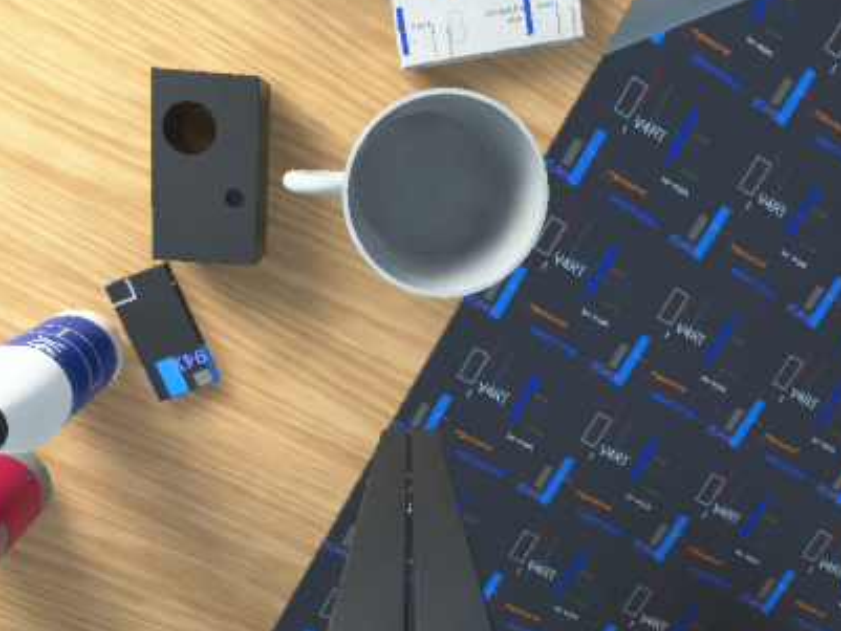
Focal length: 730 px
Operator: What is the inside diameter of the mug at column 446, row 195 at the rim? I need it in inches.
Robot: 4 in
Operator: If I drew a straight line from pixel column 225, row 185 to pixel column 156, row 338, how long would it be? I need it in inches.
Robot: 5 in
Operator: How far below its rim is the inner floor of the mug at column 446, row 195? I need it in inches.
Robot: 5 in
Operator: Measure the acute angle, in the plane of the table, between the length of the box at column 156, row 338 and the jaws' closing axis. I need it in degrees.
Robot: 70 deg
